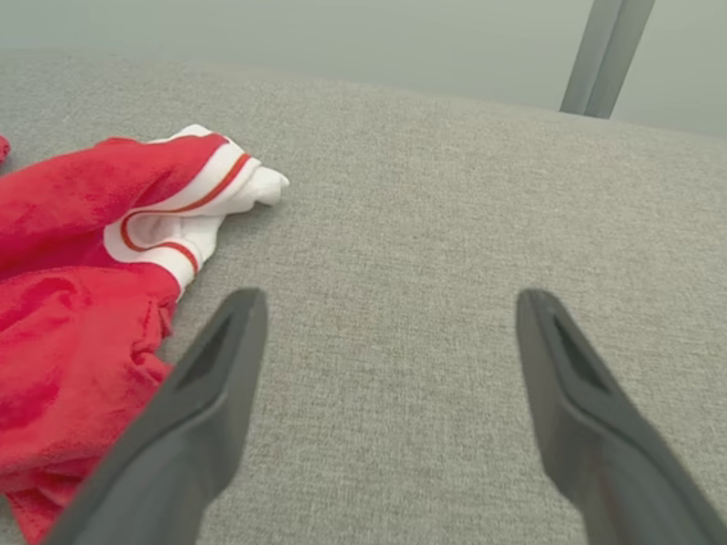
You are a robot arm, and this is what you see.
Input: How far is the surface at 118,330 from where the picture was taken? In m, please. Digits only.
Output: 0.165
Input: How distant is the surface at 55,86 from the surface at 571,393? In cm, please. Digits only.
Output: 37.5
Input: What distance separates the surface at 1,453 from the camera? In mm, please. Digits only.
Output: 155
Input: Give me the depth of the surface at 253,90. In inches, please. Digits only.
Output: 15.5
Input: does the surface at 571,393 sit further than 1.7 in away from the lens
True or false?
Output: True.
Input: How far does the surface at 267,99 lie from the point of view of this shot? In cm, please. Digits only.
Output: 38.5
